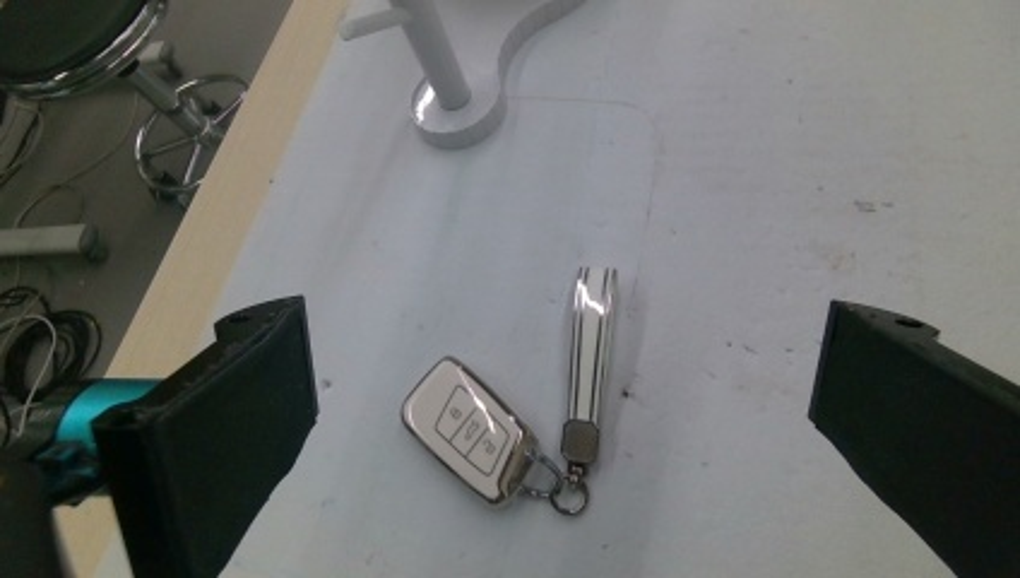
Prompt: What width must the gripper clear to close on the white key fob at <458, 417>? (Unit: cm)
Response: 3.6 cm.

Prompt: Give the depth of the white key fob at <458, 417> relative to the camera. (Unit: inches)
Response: 9.1 in.

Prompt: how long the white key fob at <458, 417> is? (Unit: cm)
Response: 6.5 cm.

